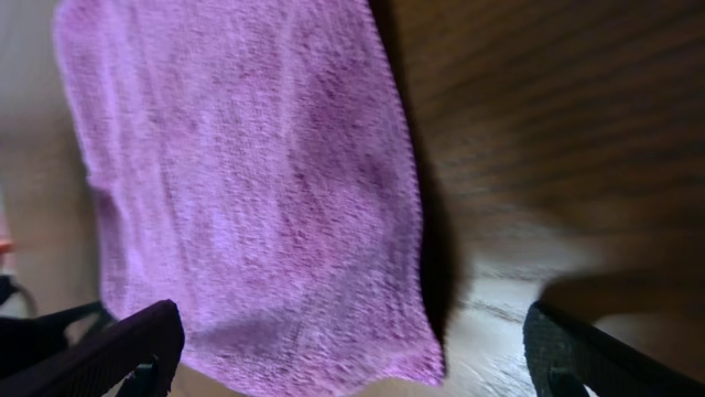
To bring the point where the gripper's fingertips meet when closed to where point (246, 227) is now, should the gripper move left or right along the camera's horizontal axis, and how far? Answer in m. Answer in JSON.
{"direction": "left", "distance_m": 0.048}

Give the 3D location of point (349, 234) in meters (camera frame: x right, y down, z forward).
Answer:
(0.000, 0.013, 0.125)

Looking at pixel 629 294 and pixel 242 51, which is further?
pixel 242 51

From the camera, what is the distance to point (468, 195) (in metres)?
0.101

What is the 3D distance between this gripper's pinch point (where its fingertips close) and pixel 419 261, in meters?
0.031

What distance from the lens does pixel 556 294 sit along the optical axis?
8.9 cm

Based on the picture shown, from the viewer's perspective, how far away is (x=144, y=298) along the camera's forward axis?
263 mm

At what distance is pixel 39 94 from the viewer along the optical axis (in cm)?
42.1

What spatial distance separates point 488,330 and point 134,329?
90mm

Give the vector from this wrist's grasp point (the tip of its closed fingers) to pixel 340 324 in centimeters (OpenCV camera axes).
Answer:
(-0.3, 1.1, 3.2)

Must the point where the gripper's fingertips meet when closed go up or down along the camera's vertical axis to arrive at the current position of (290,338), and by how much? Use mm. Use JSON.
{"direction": "down", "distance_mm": 23}

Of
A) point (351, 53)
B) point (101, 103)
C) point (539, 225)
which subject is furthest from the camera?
point (101, 103)

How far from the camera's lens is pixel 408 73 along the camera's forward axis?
0.352ft

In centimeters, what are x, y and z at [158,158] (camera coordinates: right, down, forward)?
(-11.9, -2.4, 22.1)

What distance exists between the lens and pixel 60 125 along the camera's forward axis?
37.7cm

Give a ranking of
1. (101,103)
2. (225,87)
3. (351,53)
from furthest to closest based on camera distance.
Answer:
(101,103) > (225,87) > (351,53)

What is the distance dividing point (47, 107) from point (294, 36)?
16.71 inches

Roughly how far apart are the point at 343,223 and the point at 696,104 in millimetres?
94

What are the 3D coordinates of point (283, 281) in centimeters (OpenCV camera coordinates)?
(-2.9, 3.7, 15.5)

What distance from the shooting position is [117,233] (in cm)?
28.2

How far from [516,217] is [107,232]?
1.026ft

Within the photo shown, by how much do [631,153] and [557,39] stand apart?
30 millimetres

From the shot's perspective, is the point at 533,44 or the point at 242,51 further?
the point at 242,51

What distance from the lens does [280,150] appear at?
0.147m

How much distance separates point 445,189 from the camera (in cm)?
10.5

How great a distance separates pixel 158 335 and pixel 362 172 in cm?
7.5

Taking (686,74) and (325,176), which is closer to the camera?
(686,74)
